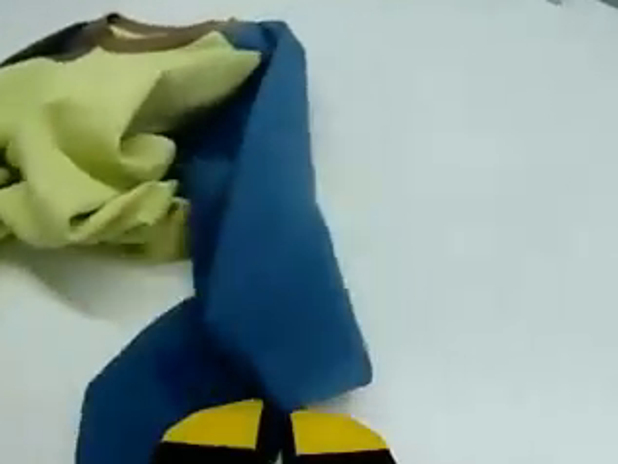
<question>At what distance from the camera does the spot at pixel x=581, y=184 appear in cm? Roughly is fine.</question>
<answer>23 cm.</answer>
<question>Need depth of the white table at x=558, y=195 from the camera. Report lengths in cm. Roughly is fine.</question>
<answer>Depth: 23 cm.</answer>
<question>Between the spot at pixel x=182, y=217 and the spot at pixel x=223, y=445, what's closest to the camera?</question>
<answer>The nearer one is the spot at pixel x=223, y=445.</answer>
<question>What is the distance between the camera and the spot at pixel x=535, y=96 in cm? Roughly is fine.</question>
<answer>It's about 31 cm away.</answer>
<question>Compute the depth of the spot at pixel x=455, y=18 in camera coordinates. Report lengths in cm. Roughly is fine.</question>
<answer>About 41 cm.</answer>
